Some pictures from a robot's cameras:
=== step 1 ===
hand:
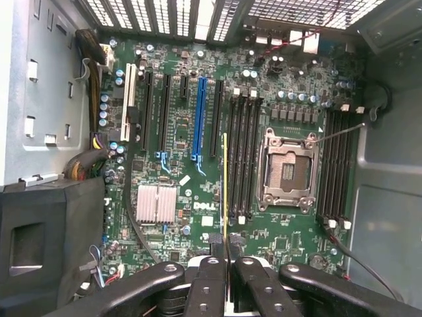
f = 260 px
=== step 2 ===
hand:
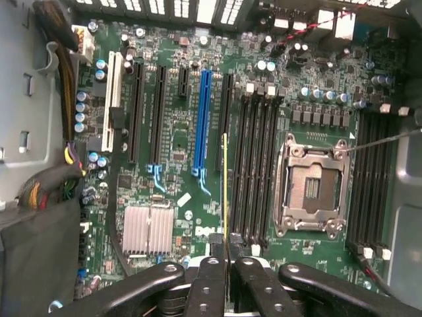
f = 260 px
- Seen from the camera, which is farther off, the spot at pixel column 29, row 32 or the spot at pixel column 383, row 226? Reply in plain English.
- When the spot at pixel column 29, row 32 and the spot at pixel column 383, row 226 are compared by camera distance, the farther is the spot at pixel column 383, row 226.
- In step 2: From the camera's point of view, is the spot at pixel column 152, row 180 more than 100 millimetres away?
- yes
